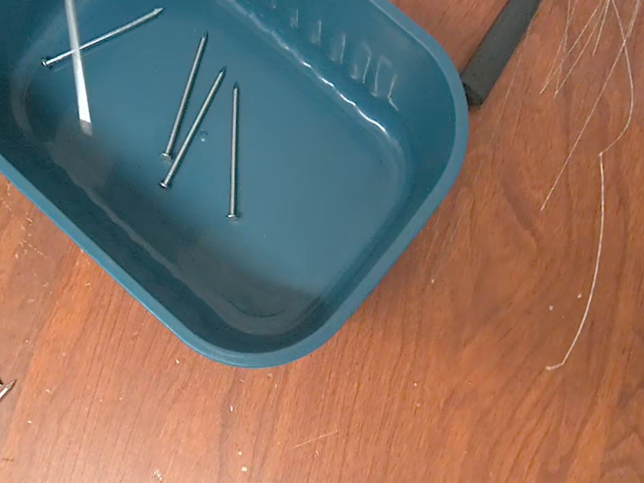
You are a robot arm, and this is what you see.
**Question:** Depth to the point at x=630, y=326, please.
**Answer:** 0.280 m.

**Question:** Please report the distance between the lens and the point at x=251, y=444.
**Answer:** 0.259 m.

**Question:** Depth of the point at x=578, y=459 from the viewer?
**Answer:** 0.264 m.

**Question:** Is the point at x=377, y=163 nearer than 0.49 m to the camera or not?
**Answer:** Yes.

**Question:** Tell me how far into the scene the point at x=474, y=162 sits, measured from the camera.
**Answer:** 0.296 m.

